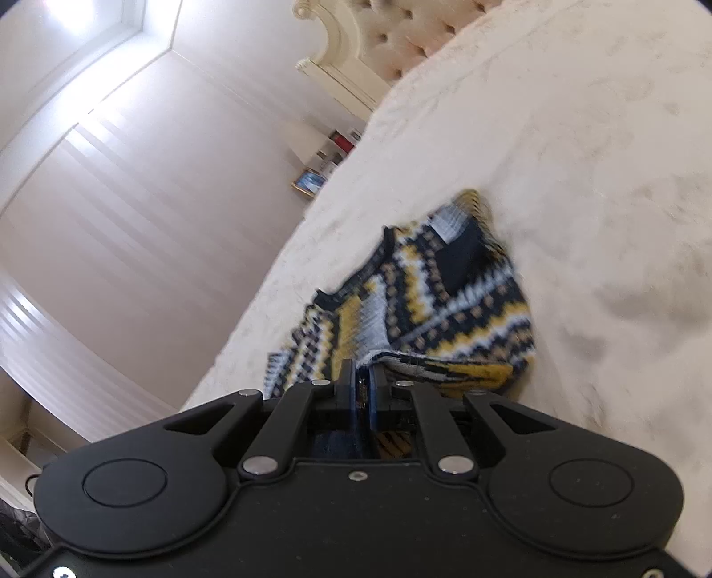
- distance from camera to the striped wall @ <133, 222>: 122.3 cm
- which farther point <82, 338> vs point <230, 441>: Point <82, 338>
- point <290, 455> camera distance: 6.1 cm
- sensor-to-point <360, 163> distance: 95.2 cm
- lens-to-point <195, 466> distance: 5.2 cm
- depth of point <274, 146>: 162.9 cm
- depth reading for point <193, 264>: 138.7 cm
